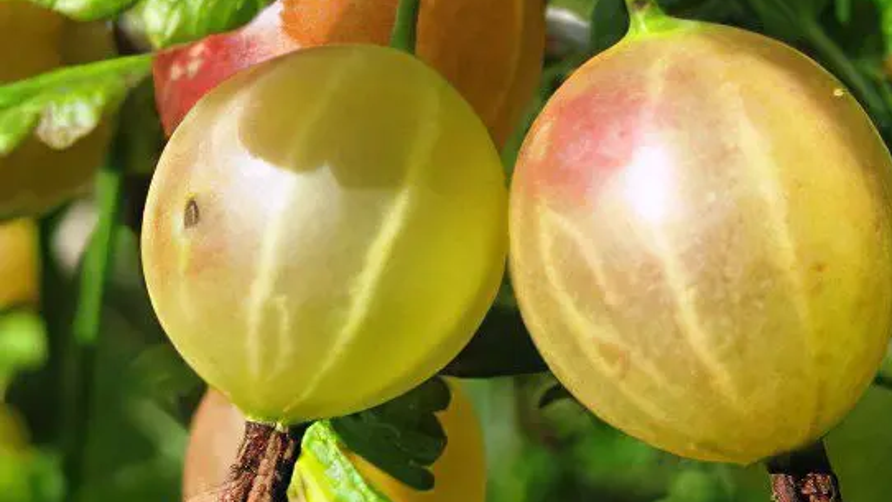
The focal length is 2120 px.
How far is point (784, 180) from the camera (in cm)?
8.3
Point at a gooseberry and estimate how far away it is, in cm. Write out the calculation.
Location: (708, 241)
Opposite edges: (645, 30), (771, 455)
Span in pixels = √((771 - 645)² + (455 - 30)²) = 443 px
Actual span ≈ 1.8 cm
Distance = focal length × actual span / span in pixels = 2120 × 1.8 / 443 = 8.6 cm
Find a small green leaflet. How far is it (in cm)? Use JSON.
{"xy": [400, 433], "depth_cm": 10.9}
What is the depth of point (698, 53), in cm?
8.8
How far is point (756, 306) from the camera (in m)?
0.08
